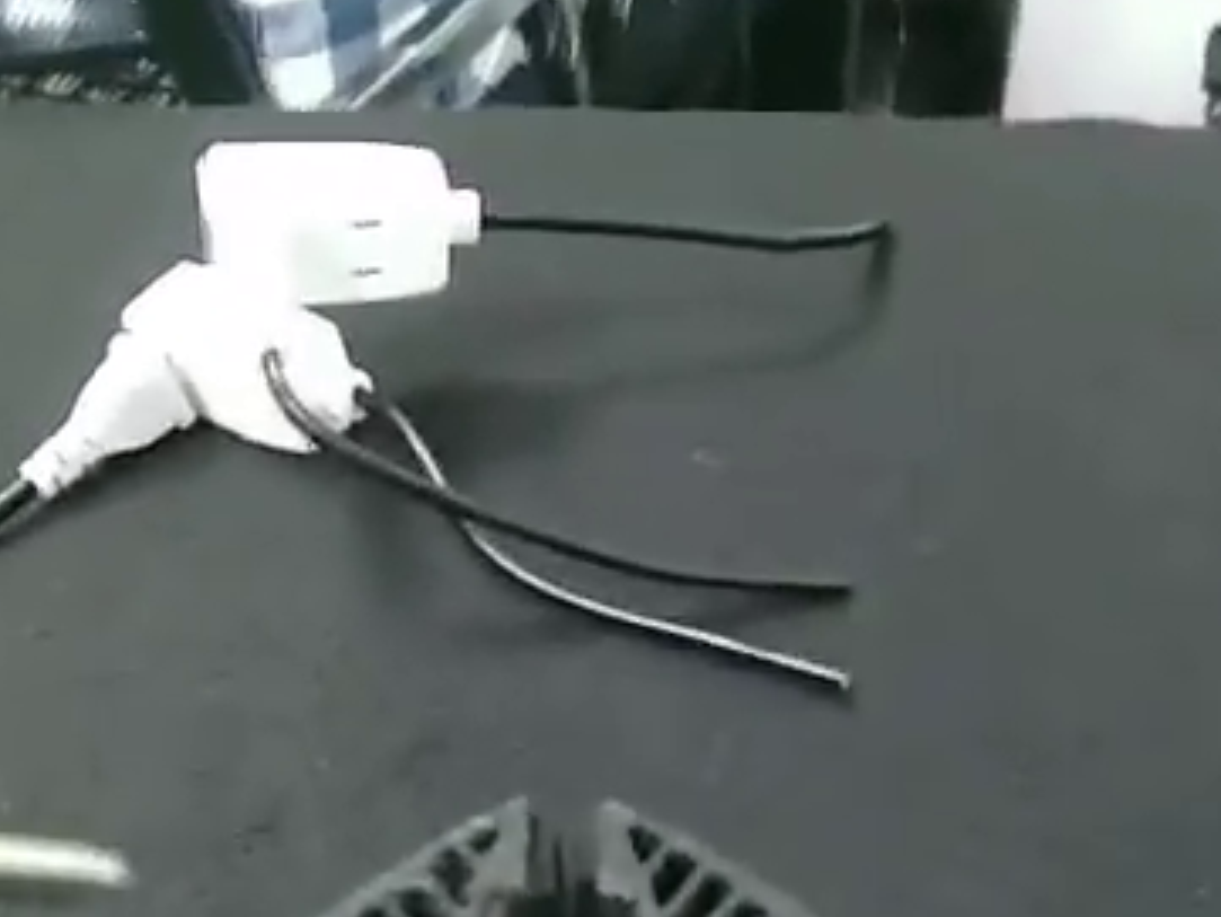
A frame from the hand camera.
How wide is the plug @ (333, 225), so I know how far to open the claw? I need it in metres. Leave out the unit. 0.033
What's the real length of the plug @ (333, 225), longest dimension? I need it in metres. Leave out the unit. 0.058
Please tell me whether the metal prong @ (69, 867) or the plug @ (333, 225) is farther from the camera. plug
